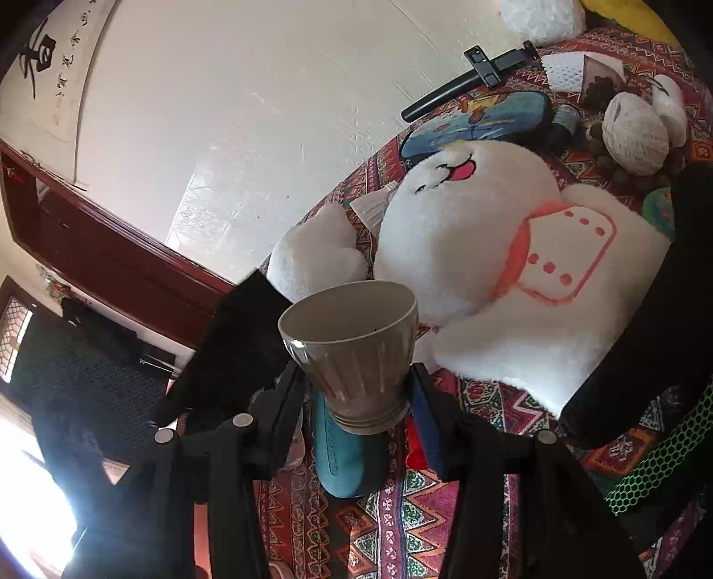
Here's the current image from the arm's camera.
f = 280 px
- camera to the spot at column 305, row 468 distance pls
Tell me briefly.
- 0.240 meters.
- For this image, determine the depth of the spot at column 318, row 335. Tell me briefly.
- 0.131 meters from the camera.
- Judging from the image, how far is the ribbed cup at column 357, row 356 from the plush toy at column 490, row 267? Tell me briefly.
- That's roughly 0.080 meters.
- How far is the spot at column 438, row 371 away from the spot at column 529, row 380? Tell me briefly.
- Roughly 0.091 meters in a straight line.
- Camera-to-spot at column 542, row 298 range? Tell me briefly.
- Somewhere near 0.097 meters.
